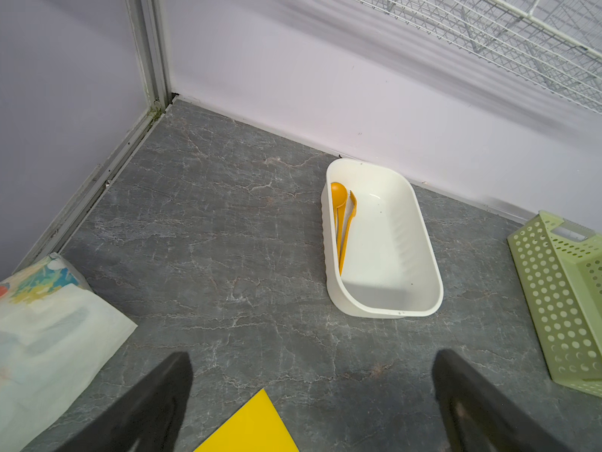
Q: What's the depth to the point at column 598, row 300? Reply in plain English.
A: Around 51.2 centimetres.
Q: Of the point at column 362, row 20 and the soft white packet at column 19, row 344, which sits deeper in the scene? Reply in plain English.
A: My answer is the point at column 362, row 20.
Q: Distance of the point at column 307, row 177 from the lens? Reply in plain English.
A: I'd say 47.7 centimetres.
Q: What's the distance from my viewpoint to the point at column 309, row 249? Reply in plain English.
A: Around 40.3 centimetres.
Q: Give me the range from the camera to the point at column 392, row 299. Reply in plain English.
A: 39.3 centimetres.
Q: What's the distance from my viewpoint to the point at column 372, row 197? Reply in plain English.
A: Roughly 48.5 centimetres from the viewpoint.
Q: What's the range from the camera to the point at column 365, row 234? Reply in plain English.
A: Roughly 44.3 centimetres from the viewpoint.
